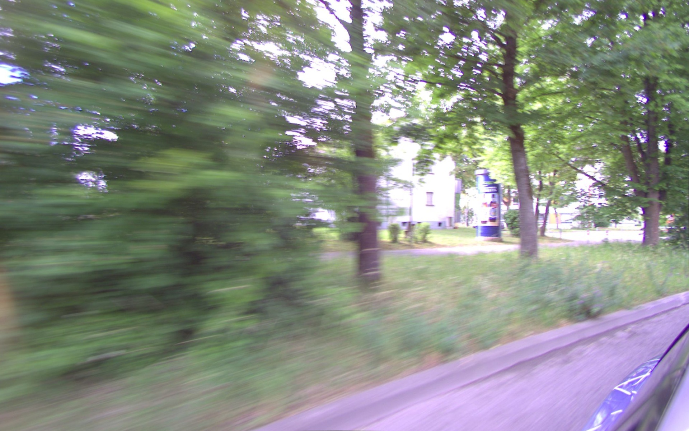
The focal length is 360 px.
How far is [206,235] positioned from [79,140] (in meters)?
1.25

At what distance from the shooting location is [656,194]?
13.1 meters

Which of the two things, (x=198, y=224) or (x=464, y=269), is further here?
(x=464, y=269)

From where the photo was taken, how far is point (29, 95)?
2.20m

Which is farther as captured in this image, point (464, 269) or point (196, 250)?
point (464, 269)

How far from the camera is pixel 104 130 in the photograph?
232 cm

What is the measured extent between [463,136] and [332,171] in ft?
30.9

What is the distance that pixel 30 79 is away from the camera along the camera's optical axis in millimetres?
2359

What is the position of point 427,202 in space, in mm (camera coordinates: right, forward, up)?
(7421, 30046, 719)

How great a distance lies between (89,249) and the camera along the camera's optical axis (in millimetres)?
2684

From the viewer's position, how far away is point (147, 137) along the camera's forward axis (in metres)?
2.45

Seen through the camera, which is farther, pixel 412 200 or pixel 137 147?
pixel 412 200

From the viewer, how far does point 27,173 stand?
101 inches

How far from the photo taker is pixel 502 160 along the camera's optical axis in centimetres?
1741

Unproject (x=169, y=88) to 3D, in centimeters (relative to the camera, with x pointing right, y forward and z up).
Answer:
(-116, 243, 80)

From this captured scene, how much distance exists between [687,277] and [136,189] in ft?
35.7

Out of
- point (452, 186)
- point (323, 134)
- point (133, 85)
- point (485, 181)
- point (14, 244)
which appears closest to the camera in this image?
point (133, 85)

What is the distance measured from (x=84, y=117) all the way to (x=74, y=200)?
586 mm

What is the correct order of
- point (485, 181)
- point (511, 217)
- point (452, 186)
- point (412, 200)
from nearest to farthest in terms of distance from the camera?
point (485, 181)
point (511, 217)
point (412, 200)
point (452, 186)

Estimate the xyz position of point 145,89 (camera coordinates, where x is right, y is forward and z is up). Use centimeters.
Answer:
(-119, 217, 72)

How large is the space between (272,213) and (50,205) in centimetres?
169

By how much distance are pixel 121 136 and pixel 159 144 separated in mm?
299

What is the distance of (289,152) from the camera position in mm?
4634
